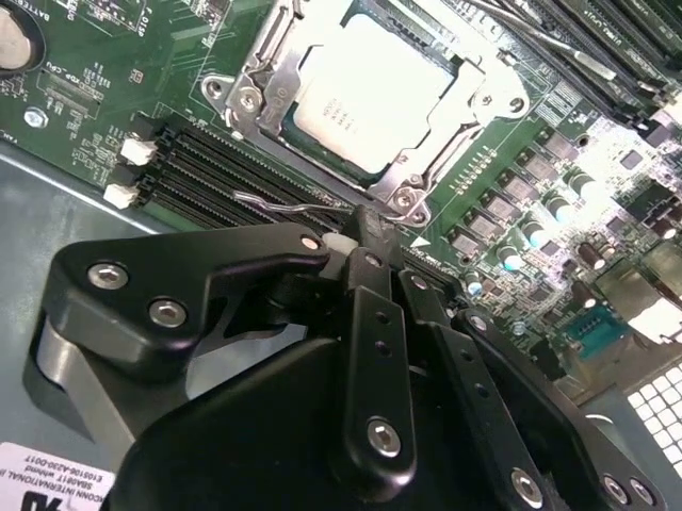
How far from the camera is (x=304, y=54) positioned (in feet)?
0.461

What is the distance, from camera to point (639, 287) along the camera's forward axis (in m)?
0.178

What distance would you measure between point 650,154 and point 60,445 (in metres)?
0.221

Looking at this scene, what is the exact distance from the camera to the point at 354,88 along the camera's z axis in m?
0.145

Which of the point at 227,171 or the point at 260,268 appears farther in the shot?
the point at 227,171

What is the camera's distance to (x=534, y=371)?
0.348 ft

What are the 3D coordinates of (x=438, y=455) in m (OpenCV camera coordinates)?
(0.017, 0.035, 0.072)

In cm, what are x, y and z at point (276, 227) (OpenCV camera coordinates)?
(-1.6, -0.7, 11.1)

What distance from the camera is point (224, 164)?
0.543ft

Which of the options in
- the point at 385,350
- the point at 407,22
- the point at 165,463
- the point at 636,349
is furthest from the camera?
the point at 636,349

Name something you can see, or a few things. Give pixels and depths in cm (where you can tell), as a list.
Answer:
- thin wire lever (253,199)
- motherboard (97,91): 15.4 cm
- cpu (369,108): 14.9 cm

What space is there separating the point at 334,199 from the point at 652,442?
0.164m

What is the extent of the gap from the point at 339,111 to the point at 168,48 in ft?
0.208

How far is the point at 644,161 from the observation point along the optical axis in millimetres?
167

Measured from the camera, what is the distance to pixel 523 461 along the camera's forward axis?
7.0 centimetres

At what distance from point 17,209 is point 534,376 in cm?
18.7

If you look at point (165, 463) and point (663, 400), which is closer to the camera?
point (165, 463)

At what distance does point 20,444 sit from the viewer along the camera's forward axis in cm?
10.0
